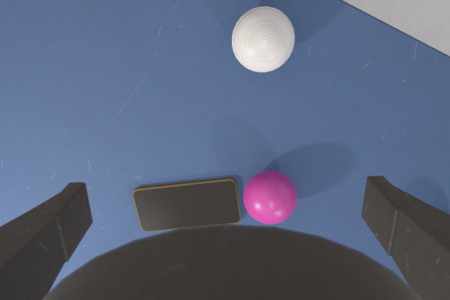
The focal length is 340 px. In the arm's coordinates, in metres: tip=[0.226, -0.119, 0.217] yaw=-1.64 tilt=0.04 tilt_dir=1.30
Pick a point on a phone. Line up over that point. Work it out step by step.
Phone: pixel (187, 204)
Spot straight below the gripper: (233, 76)
Error right in the image ≈ -0.065 m
Error up in the image ≈ -0.171 m
Image right, in the arm's axes = (cos(yaw), sin(yaw)) = (cos(-1.64), sin(-1.64)) = (-0.069, -0.998)
Image up, in the arm's axes = (-sin(yaw), cos(yaw)) = (0.998, -0.069)
Move = error right · image right + error up · image up = -0.065 · (-0.069, -0.998) + (-0.171) · (0.998, -0.069) = (-0.166, 0.077) m
Goal = tip + move = (0.226, -0.119) + (-0.166, 0.077) = (0.060, -0.042) m
Length of the move = √((-0.166)² + 0.077²) = 0.183 m
Already lined up (within 0.02 m)? 0.183 ≥ 0.02, so no
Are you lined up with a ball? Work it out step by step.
Ball: pixel (263, 39)
Spot straight below the gripper: (233, 76)
Error right in the image ≈ 0.031 m
Error up in the image ≈ 0.046 m
Image right, in the arm's axes = (cos(yaw), sin(yaw)) = (cos(-1.64), sin(-1.64)) = (-0.069, -0.998)
Image up, in the arm's axes = (-sin(yaw), cos(yaw)) = (0.998, -0.069)
Move = error right · image right + error up · image up = 0.031 · (-0.069, -0.998) + 0.046 · (0.998, -0.069) = (0.044, -0.034) m
Goal = tip + move = (0.226, -0.119) + (0.044, -0.034) = (0.270, -0.153) m
Length of the move = √(0.044² + (-0.034)²) = 0.056 m
Lined up (within 0.02 m)? 0.056 ≥ 0.02, so no
